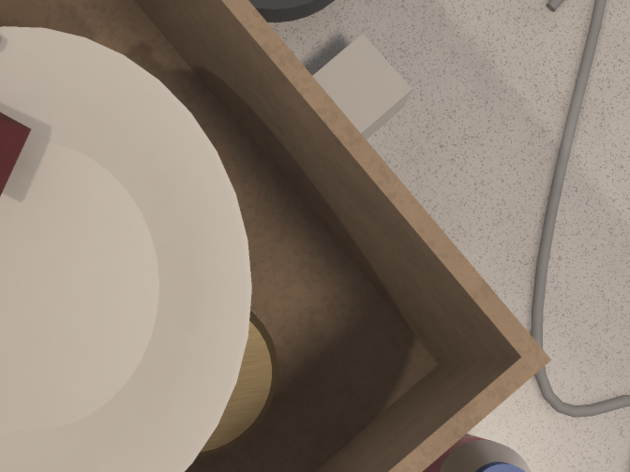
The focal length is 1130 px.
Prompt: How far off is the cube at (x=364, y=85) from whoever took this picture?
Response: ~0.612 m

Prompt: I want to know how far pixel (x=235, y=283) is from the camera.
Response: ~0.492 m

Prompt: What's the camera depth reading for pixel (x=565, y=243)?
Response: ~0.647 m

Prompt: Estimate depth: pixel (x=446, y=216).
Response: ~0.646 m

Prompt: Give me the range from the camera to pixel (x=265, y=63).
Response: ~0.443 m

